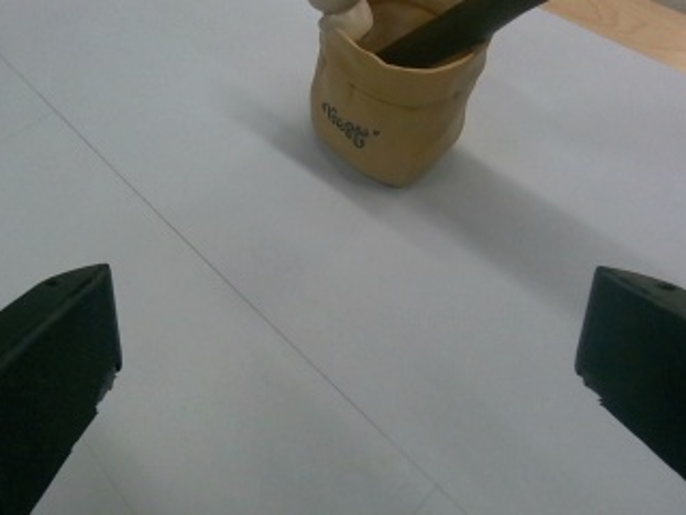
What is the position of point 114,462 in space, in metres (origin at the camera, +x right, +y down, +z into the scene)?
(-0.095, 0.085, 0.185)

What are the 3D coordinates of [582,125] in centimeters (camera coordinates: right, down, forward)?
(14.2, -7.9, 29.0)

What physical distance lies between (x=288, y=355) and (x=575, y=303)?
0.138 meters

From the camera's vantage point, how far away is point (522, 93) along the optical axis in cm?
30.2

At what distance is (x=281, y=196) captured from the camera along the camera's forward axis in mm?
256

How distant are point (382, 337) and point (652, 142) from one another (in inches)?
7.98

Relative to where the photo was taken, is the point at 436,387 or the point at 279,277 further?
the point at 279,277

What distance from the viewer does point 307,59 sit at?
1.031ft

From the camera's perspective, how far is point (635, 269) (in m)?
0.242

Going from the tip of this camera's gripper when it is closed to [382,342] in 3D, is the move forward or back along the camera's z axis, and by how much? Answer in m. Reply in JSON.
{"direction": "forward", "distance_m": 0.104}

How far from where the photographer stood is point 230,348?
0.212m

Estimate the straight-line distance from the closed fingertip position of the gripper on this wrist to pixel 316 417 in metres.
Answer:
0.106

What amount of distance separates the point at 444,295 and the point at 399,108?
0.295 feet

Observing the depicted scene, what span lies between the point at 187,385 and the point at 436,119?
16.6cm

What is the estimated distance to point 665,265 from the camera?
0.799 ft

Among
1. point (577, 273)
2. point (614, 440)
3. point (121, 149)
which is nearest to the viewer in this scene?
point (614, 440)

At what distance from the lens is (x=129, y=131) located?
10.89 inches

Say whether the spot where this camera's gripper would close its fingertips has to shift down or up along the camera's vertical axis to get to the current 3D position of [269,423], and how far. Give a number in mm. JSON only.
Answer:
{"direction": "down", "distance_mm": 64}

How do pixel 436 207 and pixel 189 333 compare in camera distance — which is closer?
pixel 189 333

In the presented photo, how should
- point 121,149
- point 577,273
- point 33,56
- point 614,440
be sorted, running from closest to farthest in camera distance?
1. point 614,440
2. point 577,273
3. point 121,149
4. point 33,56

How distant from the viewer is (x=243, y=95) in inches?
11.60

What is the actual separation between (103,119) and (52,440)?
26.6 centimetres

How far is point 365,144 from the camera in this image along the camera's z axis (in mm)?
237

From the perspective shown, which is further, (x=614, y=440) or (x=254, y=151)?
(x=254, y=151)

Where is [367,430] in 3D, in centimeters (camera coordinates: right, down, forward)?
(1.0, 7.2, 19.7)

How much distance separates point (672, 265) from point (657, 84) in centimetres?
13.4

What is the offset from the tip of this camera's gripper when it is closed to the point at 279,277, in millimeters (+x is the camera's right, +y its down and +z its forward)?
(-31, 4, 119)
